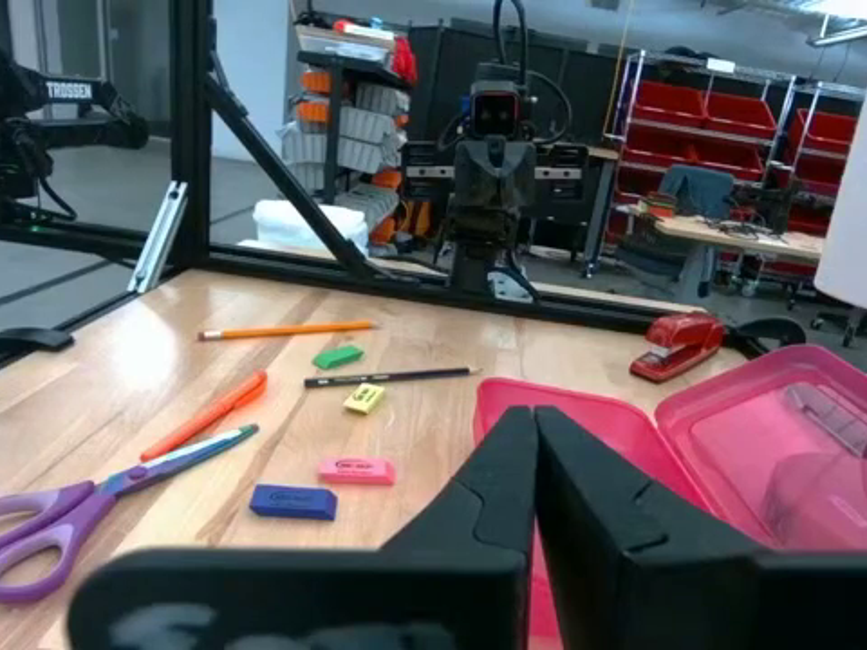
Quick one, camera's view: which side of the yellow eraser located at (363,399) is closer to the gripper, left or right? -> right
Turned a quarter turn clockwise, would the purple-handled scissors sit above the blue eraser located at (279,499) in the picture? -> yes
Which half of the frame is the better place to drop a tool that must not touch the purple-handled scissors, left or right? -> right
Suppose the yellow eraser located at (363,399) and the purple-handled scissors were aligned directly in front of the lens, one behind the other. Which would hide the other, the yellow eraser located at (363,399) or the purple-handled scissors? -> the purple-handled scissors
